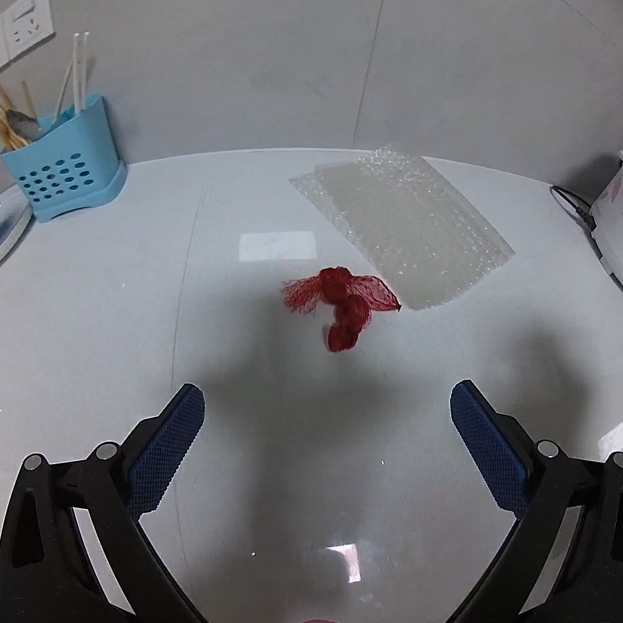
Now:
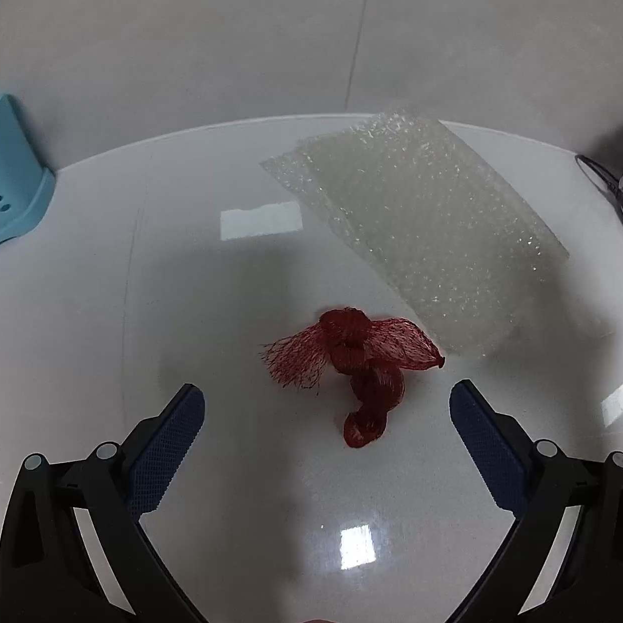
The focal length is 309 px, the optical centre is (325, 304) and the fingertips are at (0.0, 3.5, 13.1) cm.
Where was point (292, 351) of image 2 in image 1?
[300, 290]
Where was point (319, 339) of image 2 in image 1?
[318, 284]
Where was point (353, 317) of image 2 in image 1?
[341, 272]
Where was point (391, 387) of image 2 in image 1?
[362, 315]
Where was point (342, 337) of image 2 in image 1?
[332, 283]
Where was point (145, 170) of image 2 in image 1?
[203, 175]
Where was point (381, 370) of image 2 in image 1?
[356, 305]
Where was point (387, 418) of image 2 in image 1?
[359, 340]
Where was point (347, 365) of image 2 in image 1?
[334, 297]
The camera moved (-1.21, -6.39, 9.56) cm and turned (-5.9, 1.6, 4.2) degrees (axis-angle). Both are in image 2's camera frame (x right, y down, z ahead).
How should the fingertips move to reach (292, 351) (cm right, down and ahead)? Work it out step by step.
In image 1: (300, 290)
Lens distortion: small
With the camera's turn undone = (300, 290) rotated by (5.9, -1.6, -4.2) degrees = (289, 260)
Disparity in y = 260 − 351 = -91 px
Pixels from centre = 260 − 304 = -44 px
Depth = (focal length × move down − pixels from centre × move ahead) ÷ disparity = (309 × (-6.39) − (-44) × 9.56) ÷ (-91) = (-1974.51 − (-420.64)) ÷ (-91) = -1553.87 ÷ (-91) = 17.1 cm
Right of the camera = (x − centre x) × depth ÷ focal length = (292 − 325) × 17.1 ÷ 309 = -1.8 cm
Down from the camera = (y − centre y) × depth ÷ focal length = (351 − 304) × 17.1 ÷ 309 = 2.6 cm
Offset = (right, down, depth) − fingertips = (-1.8, 2.6, 17.1) − (0.0, 3.5, 13.1) = (-1.8, -0.9, 4.0) cm
If I closed now, would that point be between the fingertips? no
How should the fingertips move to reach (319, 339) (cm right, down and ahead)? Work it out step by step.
In image 1: (318, 284)
Lens distortion: small
With the camera's turn undone = (318, 284) rotated by (5.9, -1.6, -4.2) degrees = (307, 253)
Disparity in y = 253 − 339 = -86 px
Pixels from centre = 253 − 304 = -51 px
Depth = (focal length × move down − pixels from centre × move ahead) ÷ disparity = (309 × (-6.39) − (-51) × 9.56) ÷ (-86) = (-1974.51 − (-487.56)) ÷ (-86) = -1486.95 ÷ (-86) = 17.3 cm
Right of the camera = (x − centre x) × depth ÷ focal length = (319 − 325) × 17.3 ÷ 309 = -0.3 cm
Down from the camera = (y − centre y) × depth ÷ focal length = (339 − 304) × 17.3 ÷ 309 = 2.0 cm
Offset = (right, down, depth) − fingertips = (-0.3, 2.0, 17.3) − (0.0, 3.5, 13.1) = (-0.3, -1.5, 4.2) cm
If I closed now, would that point be between the fingertips? no
